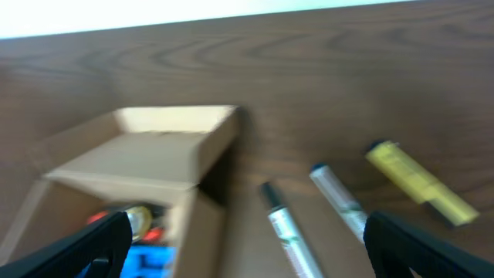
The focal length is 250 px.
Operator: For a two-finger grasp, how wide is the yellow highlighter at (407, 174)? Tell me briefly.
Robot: The real-world width of the yellow highlighter at (407, 174) is close to 3.6 cm.
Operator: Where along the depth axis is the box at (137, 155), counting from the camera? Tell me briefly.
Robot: The distance from the camera to the box at (137, 155) is 30.4 cm.
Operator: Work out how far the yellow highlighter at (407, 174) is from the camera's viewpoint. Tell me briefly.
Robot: From where the picture was taken, the yellow highlighter at (407, 174) is about 29.0 cm away.
